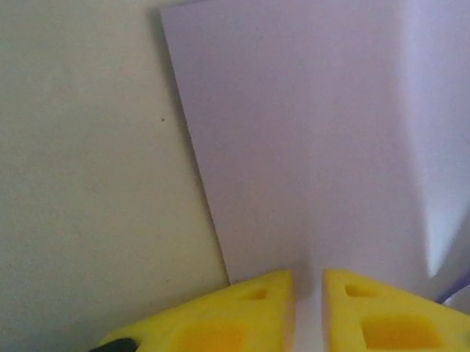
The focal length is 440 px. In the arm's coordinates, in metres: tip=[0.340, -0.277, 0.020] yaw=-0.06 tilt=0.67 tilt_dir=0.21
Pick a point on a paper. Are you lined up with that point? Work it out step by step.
Paper: pixel (348, 93)
Where the gripper would land if lowered vertically: (296, 284)
Offset right in the image ≈ 0.013 m
Offset up in the image ≈ 0.041 m
Image right, in the arm's axes = (cos(yaw), sin(yaw)) = (cos(-0.06), sin(-0.06)) = (0.998, -0.060)
Image up, in the arm's axes = (-sin(yaw), cos(yaw)) = (0.060, 0.998)
Move = offset right × image right + offset up × image up = 0.013 × (0.998, -0.060) + 0.041 × (0.060, 0.998) = (0.015, 0.040) m
Goal = tip + move = (0.340, -0.277) + (0.015, 0.040) = (0.355, -0.237) m
Length of the move = √(0.015² + 0.040²) = 0.043 m
Lined up (within 0.02 m)? 0.043 ≥ 0.02, so no
